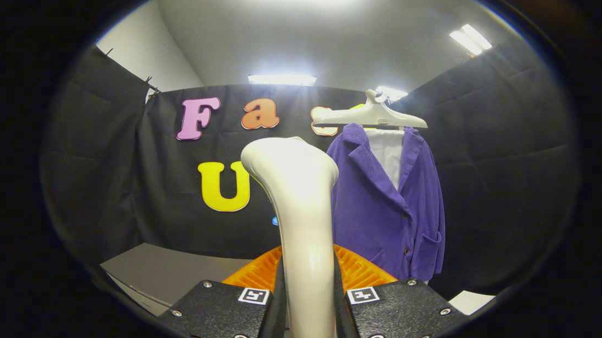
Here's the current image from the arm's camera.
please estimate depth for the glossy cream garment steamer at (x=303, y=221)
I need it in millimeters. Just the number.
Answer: 114
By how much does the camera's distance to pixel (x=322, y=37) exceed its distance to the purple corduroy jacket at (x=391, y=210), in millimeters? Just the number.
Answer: 1202
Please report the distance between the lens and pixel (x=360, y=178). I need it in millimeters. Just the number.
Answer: 404
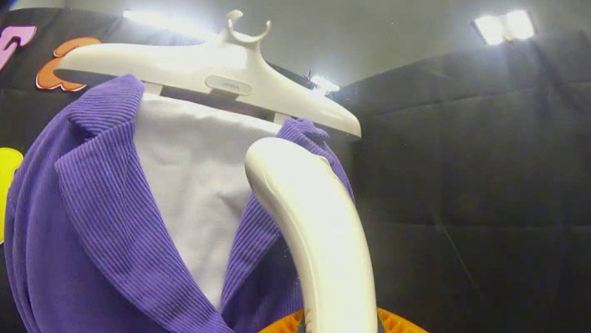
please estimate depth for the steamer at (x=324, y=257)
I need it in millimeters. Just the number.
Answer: 109
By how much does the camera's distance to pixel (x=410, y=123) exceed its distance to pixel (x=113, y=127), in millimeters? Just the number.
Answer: 628
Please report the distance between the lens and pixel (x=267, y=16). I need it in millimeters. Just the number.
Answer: 2047
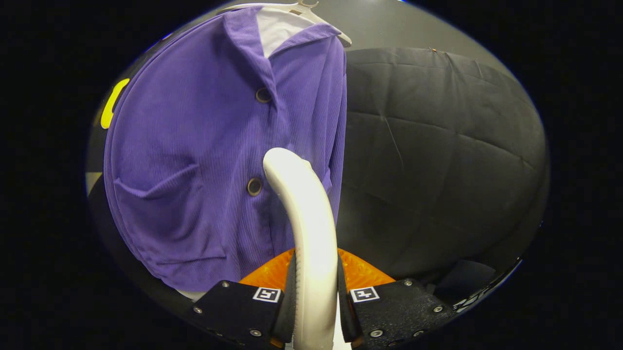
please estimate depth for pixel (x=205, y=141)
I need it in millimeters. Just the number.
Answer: 128
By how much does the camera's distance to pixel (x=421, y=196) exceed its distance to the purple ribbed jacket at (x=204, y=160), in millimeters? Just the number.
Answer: 381
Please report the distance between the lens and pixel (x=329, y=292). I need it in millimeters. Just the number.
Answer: 82
